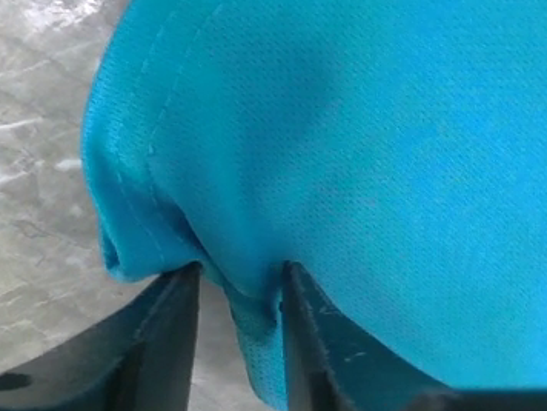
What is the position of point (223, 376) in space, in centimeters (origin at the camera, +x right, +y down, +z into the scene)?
(-1.4, 4.9, 17.4)

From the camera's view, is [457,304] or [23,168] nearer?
[23,168]

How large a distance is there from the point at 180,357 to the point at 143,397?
0.035 meters

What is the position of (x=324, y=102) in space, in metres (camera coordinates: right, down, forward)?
(0.011, -0.022, 0.126)

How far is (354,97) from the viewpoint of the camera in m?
0.126

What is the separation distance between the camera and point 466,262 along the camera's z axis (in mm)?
153

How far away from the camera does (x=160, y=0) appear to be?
11.4 centimetres

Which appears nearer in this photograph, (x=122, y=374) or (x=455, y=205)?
(x=122, y=374)

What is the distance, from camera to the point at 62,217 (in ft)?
0.464

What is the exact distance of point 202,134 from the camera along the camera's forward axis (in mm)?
127

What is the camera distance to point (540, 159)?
13.8 cm

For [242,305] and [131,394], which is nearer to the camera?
[131,394]

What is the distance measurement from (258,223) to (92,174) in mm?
39

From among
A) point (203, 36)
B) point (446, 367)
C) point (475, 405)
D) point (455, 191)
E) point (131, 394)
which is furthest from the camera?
point (446, 367)

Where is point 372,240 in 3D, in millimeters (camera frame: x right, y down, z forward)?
(24, 9, 147)

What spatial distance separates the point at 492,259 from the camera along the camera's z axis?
0.501 feet

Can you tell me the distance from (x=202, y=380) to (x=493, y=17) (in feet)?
0.400

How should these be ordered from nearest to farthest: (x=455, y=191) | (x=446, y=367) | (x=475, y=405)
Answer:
1. (x=475, y=405)
2. (x=455, y=191)
3. (x=446, y=367)

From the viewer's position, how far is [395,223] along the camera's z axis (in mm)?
145

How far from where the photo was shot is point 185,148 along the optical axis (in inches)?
5.03

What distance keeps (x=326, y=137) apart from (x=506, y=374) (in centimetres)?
9.5

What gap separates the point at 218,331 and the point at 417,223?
61mm

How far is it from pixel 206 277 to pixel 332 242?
0.033 metres
